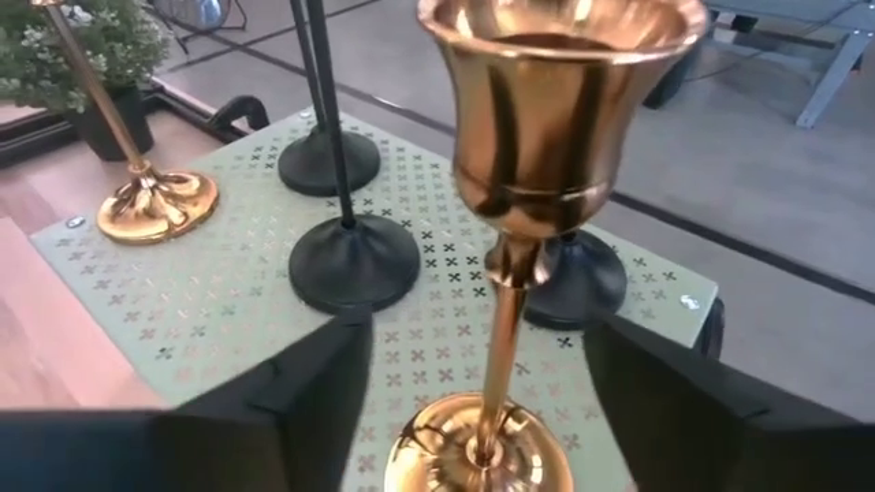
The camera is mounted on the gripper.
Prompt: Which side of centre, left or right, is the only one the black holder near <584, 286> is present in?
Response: right

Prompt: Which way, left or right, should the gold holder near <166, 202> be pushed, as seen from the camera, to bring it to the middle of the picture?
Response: right

